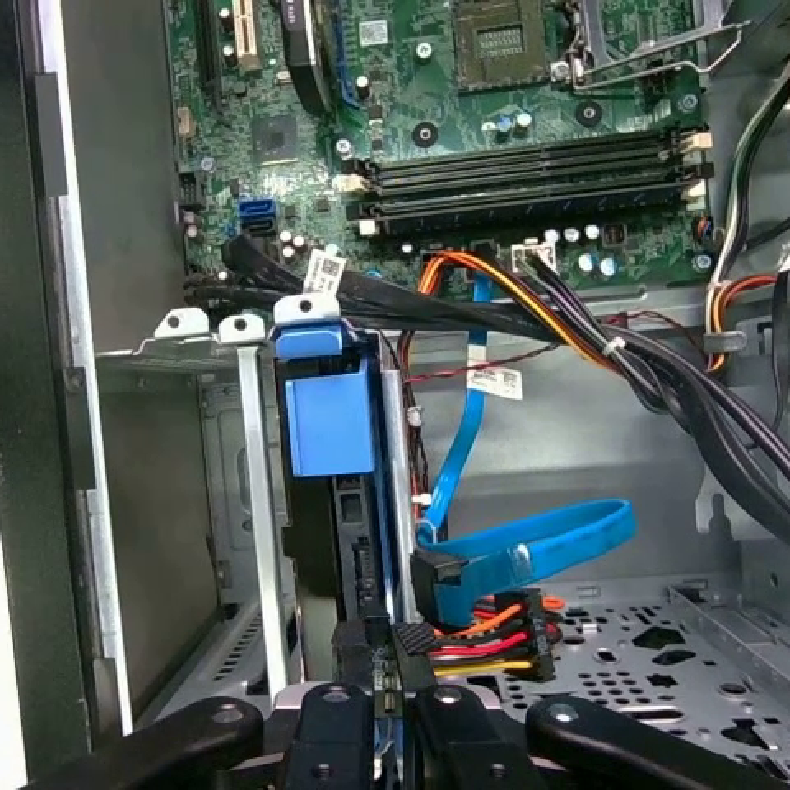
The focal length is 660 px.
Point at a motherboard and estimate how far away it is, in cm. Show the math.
Location: (381, 132)
Edges: (178, 144), (710, 144)
Size in the image = 710 − 178 = 532 px
Physical size ≈ 24.1 cm
Depth = focal length × physical size / size in the image = 660 × 24.1 / 532 = 29.9 cm
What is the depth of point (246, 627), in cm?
27.8
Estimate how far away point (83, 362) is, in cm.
16.9
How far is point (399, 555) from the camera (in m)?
0.183
